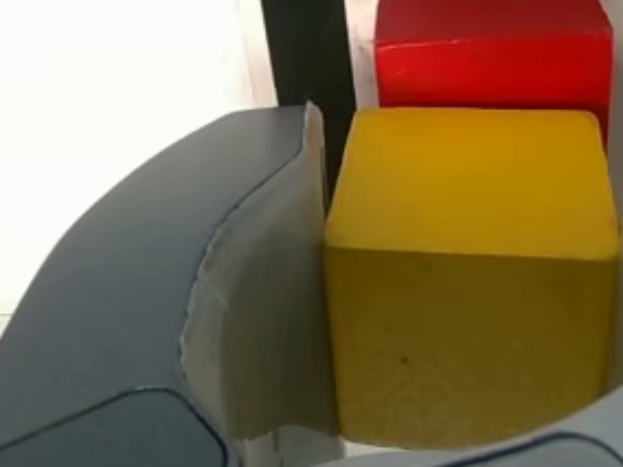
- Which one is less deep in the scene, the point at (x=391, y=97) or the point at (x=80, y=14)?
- The closer one is the point at (x=391, y=97).
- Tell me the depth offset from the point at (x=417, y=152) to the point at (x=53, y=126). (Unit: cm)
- About 7.2 centimetres further away.
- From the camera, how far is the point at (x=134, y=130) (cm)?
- It's 20.6 centimetres away.
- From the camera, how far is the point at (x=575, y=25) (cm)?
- Maybe 14.2 centimetres.
